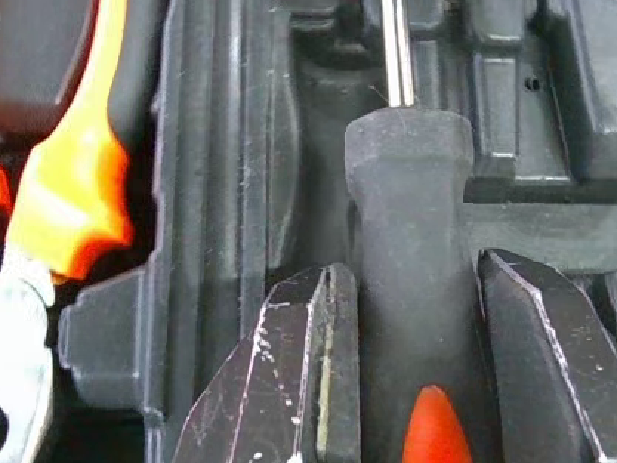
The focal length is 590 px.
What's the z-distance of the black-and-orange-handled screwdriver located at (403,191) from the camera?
I'd estimate 4.6 in.
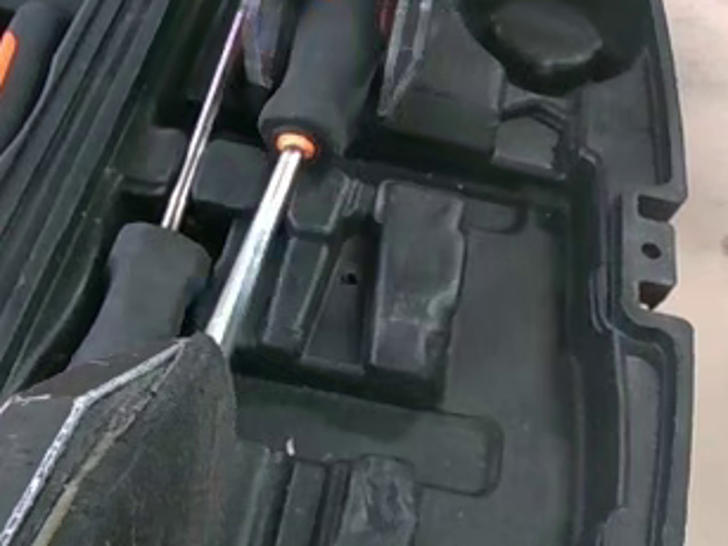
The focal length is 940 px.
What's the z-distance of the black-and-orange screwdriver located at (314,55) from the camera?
I'd estimate 9.2 in.
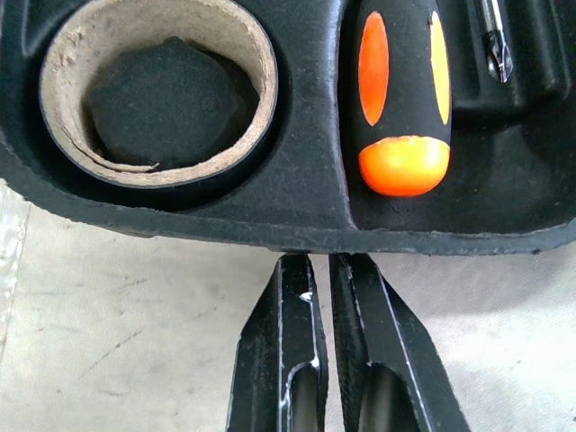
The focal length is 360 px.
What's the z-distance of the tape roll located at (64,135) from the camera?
I'd estimate 3.6 in.
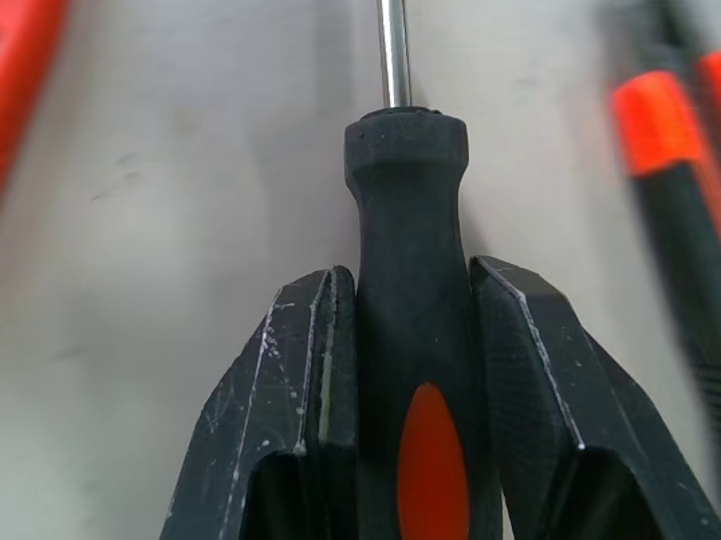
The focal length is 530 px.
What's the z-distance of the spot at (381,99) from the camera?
I'd estimate 4.3 in.
